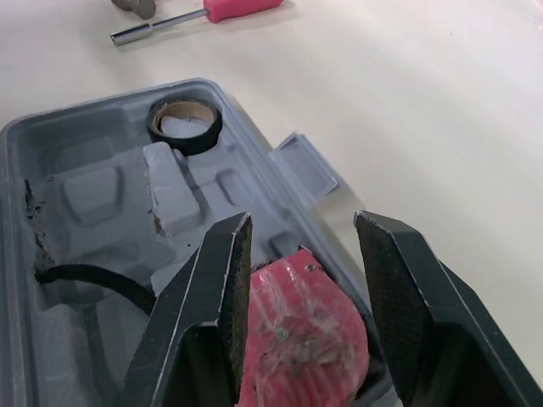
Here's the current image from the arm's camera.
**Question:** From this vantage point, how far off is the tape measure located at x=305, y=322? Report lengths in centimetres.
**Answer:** 12.7

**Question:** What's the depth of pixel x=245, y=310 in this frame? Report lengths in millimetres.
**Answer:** 77

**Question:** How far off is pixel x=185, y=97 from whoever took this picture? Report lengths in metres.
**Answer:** 0.212

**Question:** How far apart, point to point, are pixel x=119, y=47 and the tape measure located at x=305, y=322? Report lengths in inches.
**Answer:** 10.8

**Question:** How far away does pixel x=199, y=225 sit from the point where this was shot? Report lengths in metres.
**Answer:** 0.171

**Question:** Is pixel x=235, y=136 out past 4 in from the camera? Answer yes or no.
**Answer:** Yes

